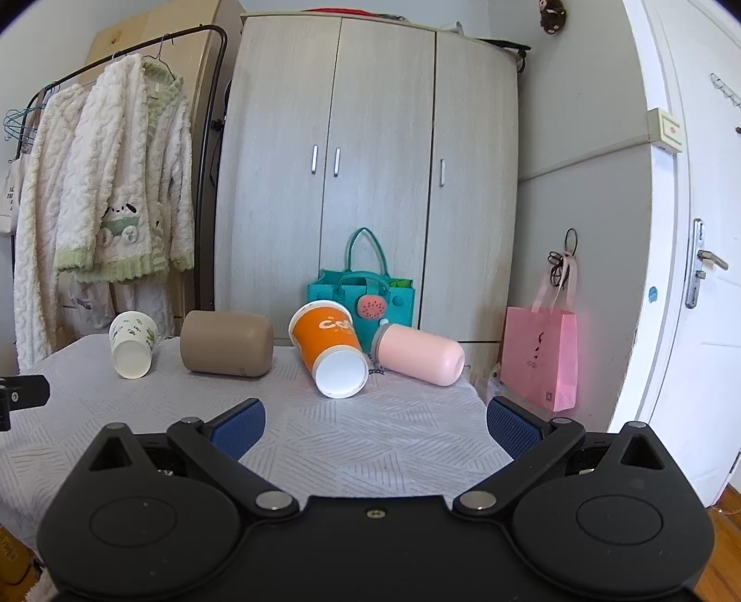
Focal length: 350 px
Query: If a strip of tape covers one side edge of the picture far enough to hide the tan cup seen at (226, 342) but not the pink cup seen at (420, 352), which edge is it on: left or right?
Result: Left
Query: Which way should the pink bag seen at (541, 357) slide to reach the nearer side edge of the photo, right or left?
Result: Right
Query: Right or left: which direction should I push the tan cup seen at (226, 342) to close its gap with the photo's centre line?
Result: Right
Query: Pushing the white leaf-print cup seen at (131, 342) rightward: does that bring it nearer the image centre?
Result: Yes
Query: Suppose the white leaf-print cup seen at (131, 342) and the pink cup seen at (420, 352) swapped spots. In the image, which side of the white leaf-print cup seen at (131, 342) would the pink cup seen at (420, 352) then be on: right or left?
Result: Left
